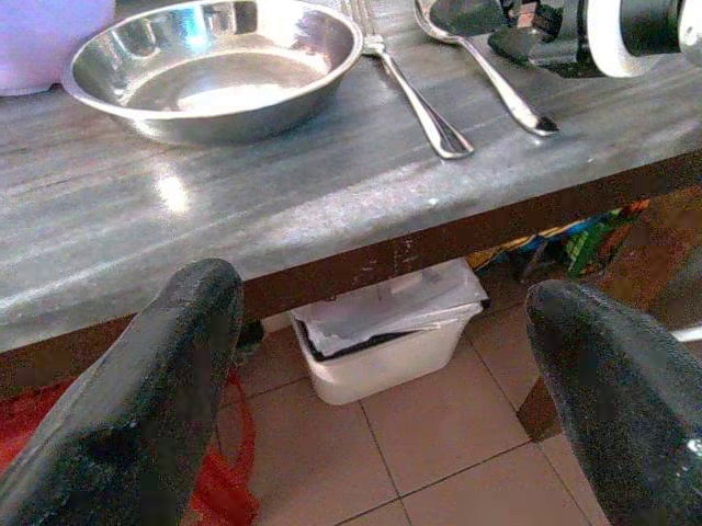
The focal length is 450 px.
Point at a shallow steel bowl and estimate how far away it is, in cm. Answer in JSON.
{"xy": [205, 71], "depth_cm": 26.8}
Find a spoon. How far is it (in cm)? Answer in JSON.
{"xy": [534, 123], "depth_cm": 22.3}
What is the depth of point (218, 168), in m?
0.211
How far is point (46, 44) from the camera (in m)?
0.237
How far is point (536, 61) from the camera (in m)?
0.232
